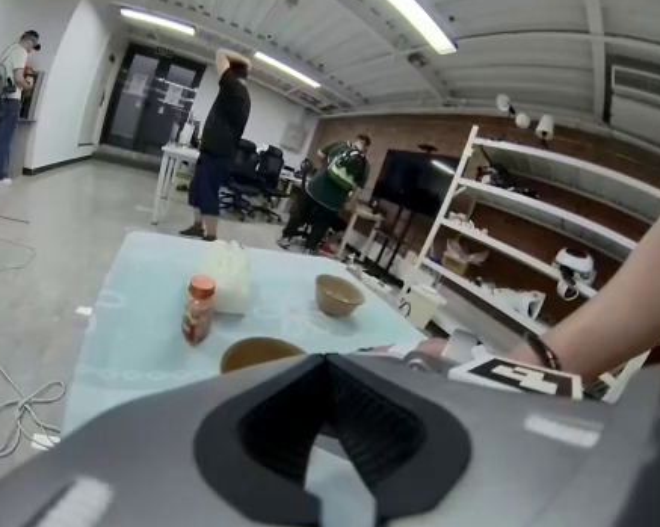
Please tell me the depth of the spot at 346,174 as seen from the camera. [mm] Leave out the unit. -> 2195
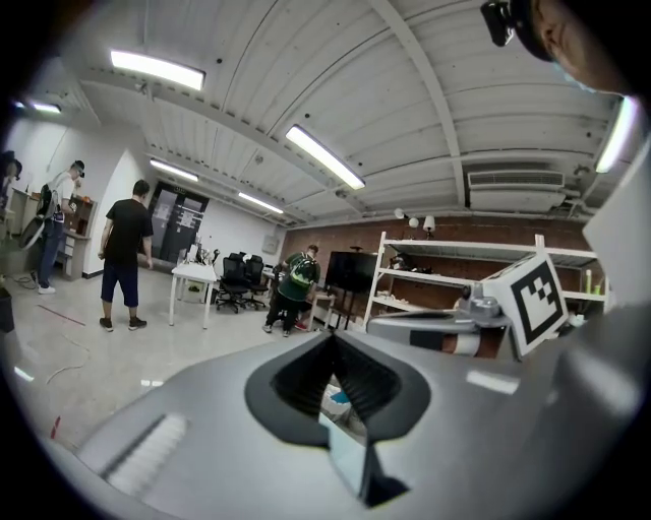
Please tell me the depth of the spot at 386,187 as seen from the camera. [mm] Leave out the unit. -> 2430
